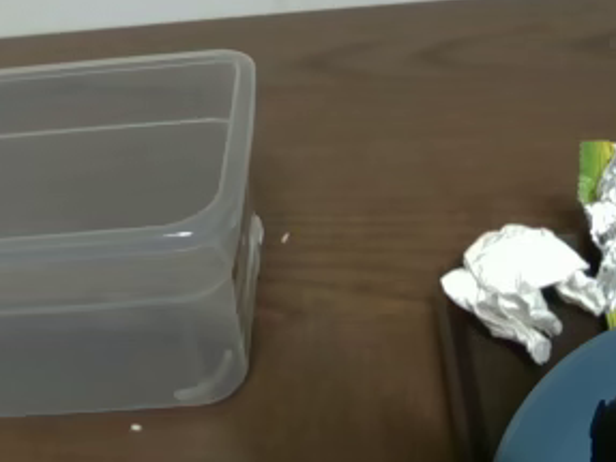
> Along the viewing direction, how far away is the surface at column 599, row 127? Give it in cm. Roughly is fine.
41
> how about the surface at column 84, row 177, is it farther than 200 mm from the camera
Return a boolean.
True
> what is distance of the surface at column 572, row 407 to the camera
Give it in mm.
241
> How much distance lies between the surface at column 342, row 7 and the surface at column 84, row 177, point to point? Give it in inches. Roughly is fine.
13
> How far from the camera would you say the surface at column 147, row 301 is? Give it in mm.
243
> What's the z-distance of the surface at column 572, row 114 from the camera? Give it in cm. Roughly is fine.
43
